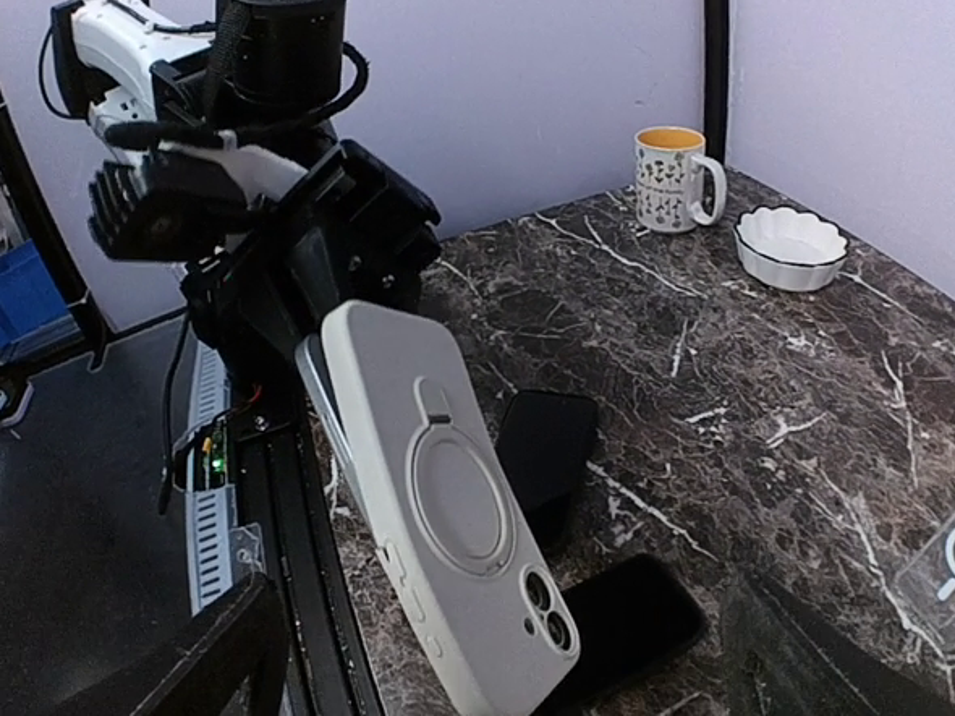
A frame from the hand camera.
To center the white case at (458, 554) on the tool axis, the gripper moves 14 millimeters to the left and 46 millimeters down.
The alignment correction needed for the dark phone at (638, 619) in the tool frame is 84 millimeters to the right and 210 millimeters down.
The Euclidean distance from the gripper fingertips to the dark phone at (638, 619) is 266 millimeters.
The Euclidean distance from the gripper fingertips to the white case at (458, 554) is 73 millimeters.
